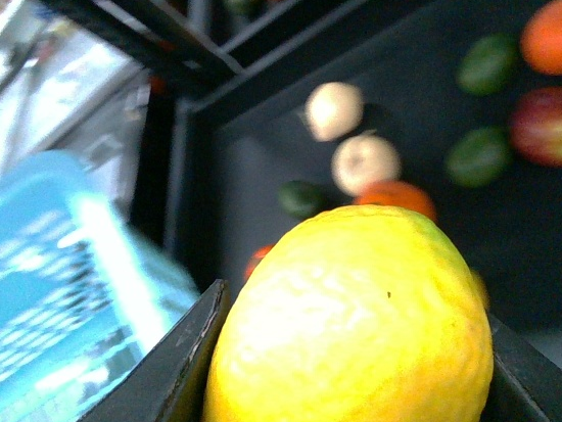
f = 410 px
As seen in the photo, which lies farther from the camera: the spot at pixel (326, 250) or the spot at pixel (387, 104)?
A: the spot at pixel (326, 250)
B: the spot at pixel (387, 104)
B
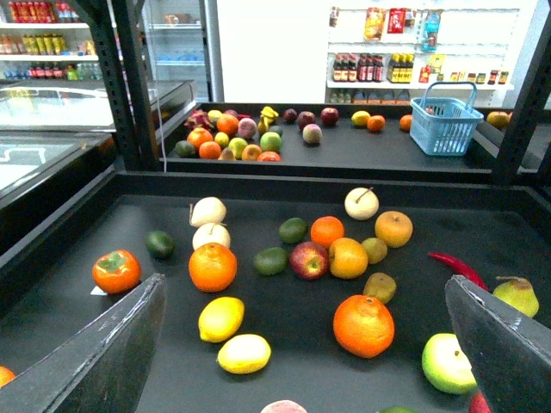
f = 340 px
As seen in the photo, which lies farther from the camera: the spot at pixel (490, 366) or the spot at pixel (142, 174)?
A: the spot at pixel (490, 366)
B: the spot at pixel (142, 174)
B
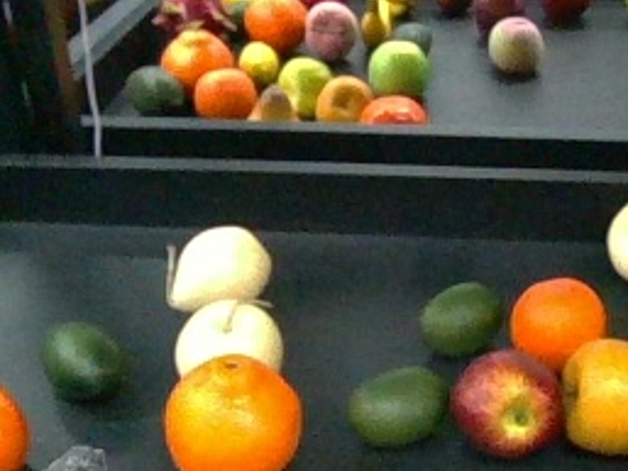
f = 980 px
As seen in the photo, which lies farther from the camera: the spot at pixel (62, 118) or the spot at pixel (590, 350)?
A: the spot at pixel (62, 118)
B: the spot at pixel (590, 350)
A
